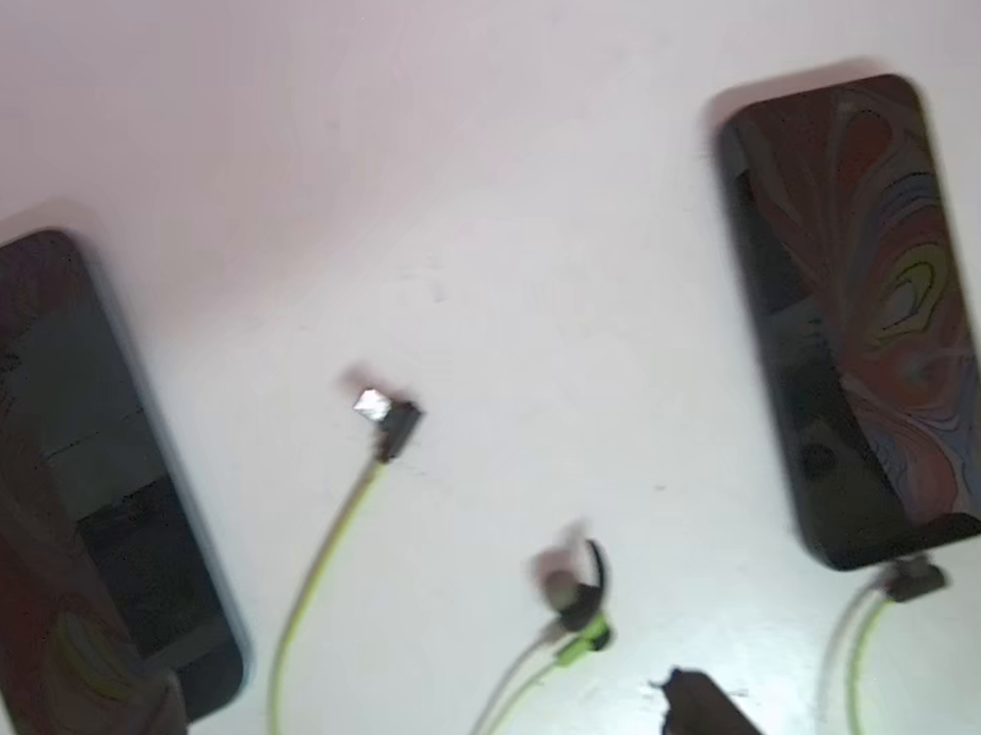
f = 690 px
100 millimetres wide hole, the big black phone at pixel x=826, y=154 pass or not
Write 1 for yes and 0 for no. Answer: 1
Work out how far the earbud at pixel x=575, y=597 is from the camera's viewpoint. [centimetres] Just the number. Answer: 21.5
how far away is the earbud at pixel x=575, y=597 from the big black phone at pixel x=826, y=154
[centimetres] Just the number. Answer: 16.0
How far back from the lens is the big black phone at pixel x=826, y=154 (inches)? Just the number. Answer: 9.0
